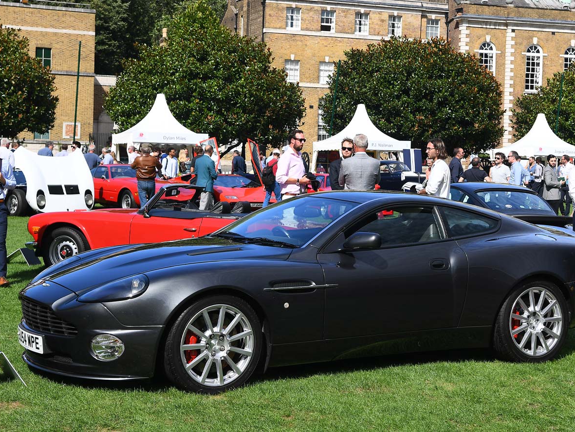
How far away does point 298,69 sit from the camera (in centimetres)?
5421

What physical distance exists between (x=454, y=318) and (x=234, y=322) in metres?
1.87

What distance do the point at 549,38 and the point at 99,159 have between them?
41.6 meters

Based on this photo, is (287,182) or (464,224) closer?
(464,224)

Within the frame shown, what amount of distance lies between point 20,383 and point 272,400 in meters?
1.82

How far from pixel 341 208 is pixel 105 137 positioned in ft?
181

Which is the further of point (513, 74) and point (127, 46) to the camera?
point (127, 46)

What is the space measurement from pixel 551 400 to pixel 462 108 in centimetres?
4235

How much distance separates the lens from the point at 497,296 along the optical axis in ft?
19.9

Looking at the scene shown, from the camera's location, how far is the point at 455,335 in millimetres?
6003

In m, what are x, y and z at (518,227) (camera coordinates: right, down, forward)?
(2.02, 0.10, 6.46)

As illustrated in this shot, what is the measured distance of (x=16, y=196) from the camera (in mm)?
19400

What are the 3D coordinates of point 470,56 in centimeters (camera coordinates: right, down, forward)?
(1173, -1018, 4738)

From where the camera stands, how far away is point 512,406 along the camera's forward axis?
16.7 feet

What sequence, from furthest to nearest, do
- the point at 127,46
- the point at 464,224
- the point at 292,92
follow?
the point at 127,46
the point at 292,92
the point at 464,224

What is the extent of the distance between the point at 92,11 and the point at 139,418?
182 ft

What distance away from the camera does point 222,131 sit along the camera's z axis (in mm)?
41200

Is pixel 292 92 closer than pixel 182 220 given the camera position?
No

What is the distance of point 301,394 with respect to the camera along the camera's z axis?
5222 mm

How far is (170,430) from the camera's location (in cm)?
448

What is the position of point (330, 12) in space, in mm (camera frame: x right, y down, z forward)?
(3181, -14919, 54481)

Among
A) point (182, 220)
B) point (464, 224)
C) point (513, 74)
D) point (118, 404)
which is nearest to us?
point (118, 404)

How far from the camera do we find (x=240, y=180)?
763 inches
